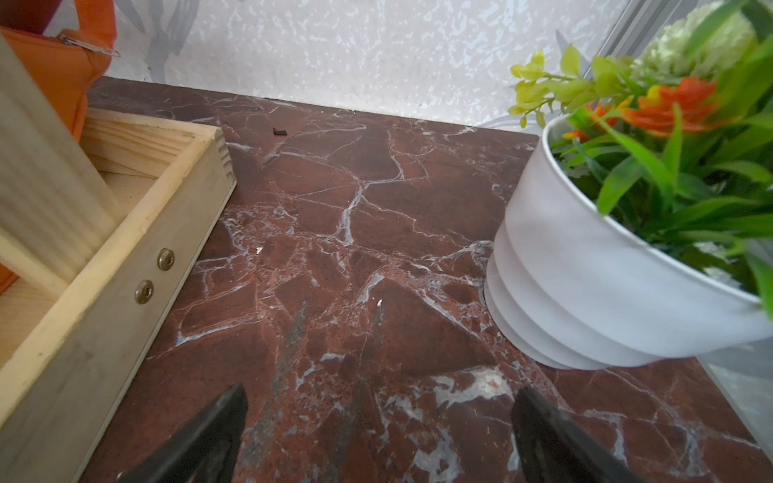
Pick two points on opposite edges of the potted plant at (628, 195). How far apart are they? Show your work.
True size ≈ 16.5 cm
Opposite edges: (628, 58), (628, 366)
Size in the image = 366 - 58 = 308 px
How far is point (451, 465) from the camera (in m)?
0.146
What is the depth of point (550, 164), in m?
0.126
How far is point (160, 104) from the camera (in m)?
0.321
